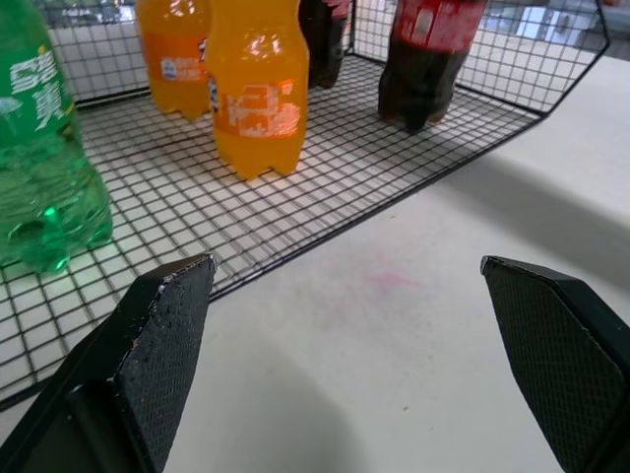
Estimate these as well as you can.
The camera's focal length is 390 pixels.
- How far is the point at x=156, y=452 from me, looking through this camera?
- roughly 6.7 centimeters
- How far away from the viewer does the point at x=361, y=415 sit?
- roughly 14.3 centimeters
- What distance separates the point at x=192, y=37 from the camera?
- roughly 27.7 centimeters
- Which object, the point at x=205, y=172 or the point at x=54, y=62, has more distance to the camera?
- the point at x=205, y=172
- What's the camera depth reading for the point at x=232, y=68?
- roughly 21.6 centimeters
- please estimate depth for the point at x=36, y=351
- roughly 15.7 centimeters
